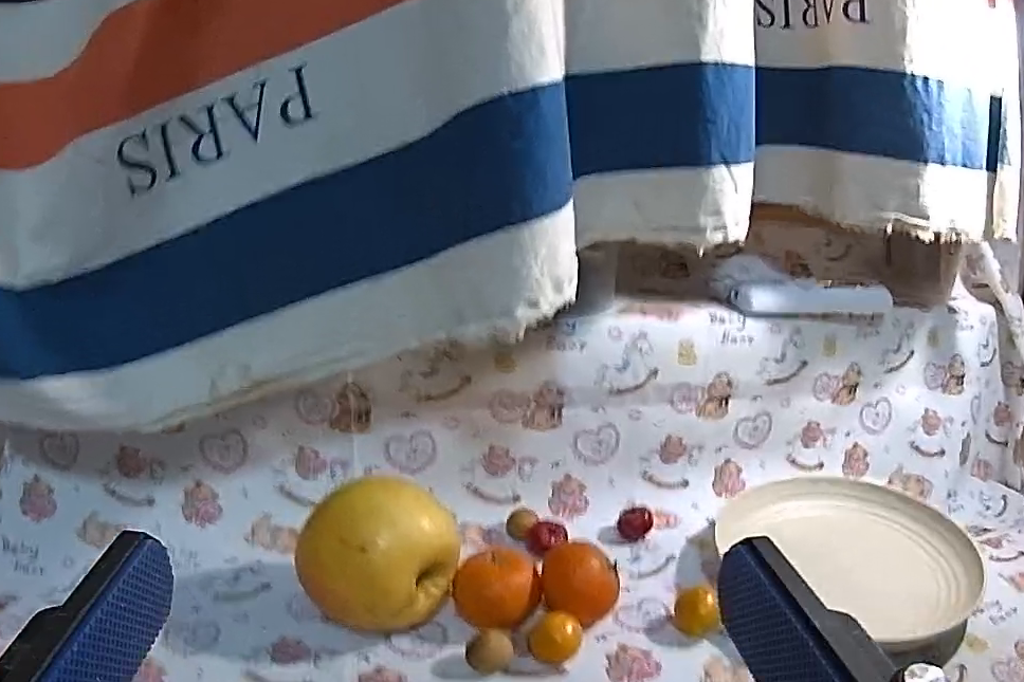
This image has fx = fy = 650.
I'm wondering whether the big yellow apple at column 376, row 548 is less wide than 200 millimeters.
yes

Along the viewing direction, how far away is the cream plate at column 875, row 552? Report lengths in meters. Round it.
~0.36 meters

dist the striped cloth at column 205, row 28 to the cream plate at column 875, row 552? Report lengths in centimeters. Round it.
~54 centimeters

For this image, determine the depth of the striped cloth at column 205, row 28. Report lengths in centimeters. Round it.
~32 centimeters

